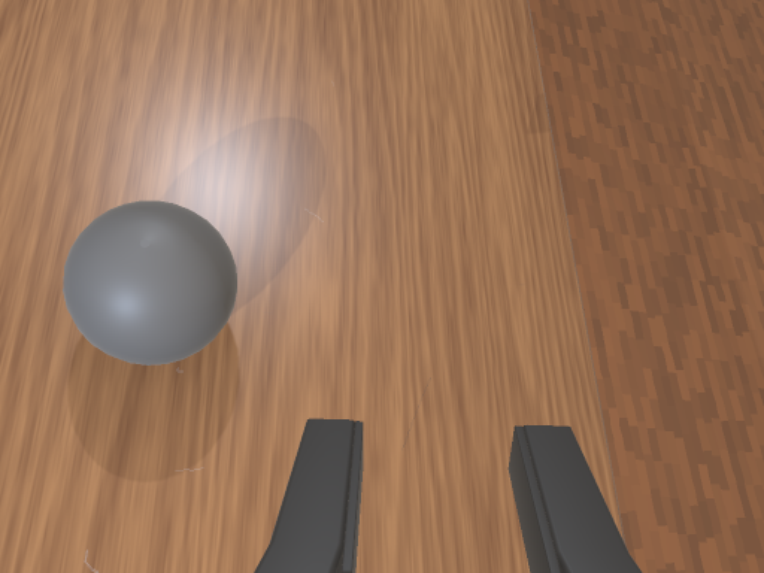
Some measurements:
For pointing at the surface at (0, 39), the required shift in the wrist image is up.
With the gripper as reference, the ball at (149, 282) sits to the left.
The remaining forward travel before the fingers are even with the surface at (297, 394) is 3.9 in.
